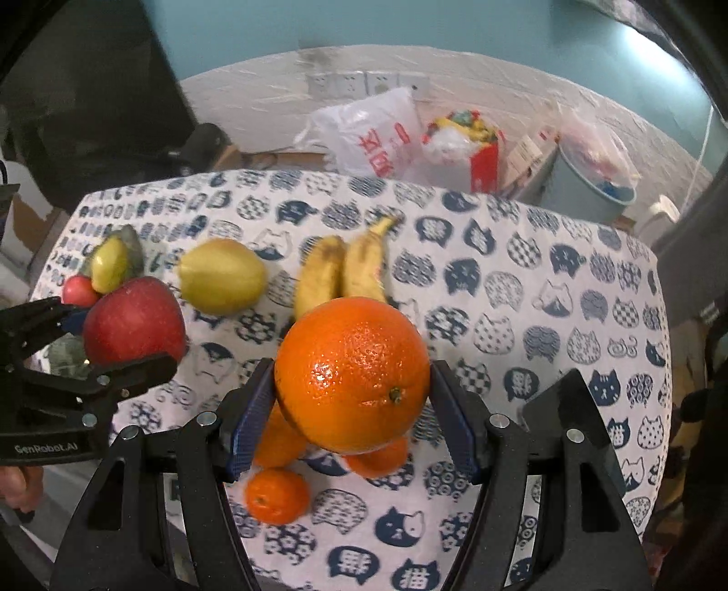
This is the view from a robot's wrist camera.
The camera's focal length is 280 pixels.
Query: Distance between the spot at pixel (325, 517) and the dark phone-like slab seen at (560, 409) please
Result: 212 millimetres
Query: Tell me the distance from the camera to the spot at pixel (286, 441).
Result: 160 millimetres
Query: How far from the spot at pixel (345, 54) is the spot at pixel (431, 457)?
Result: 826 millimetres
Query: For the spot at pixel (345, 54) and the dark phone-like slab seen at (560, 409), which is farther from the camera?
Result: The spot at pixel (345, 54)
